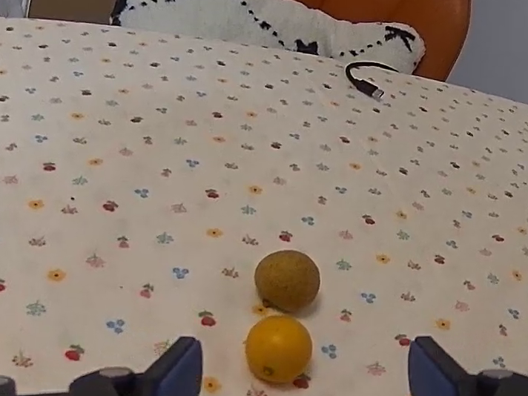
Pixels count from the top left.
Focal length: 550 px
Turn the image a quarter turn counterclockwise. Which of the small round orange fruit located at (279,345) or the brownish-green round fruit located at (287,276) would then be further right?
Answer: the small round orange fruit
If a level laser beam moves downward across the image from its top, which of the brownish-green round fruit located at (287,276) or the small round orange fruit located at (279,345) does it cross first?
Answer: the brownish-green round fruit
